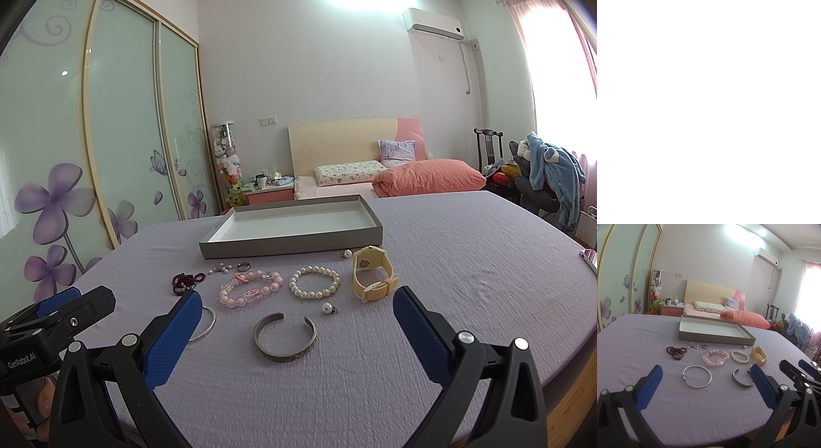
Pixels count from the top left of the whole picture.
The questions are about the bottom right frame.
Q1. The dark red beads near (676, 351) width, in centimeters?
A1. 5.0

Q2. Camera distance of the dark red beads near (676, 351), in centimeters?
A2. 29.6

